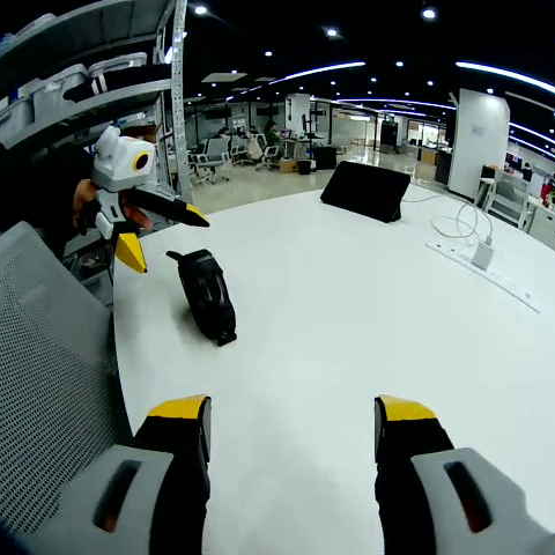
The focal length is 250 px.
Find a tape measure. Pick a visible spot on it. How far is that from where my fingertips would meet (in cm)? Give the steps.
Where the fingertips would meet: pixel (291, 396), depth ≈ 12.5 cm
Tape measure: pixel (206, 295), depth ≈ 25.4 cm
Forward = object depth - fingertip depth = 25.4 - 12.5 = 12.9 cm
Right of the fingertips ≈ -8.8 cm
Down from the fingertips ≈ -5.0 cm
Total distance = sqrt(forward^2 + right^2 + down^2) = sqrt(12.9^2 + (-8.8)^2 + (-5.0)^2) = 16.4 cm
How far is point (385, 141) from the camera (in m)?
4.95
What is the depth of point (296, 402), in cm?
20.7
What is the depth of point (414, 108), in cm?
432.7
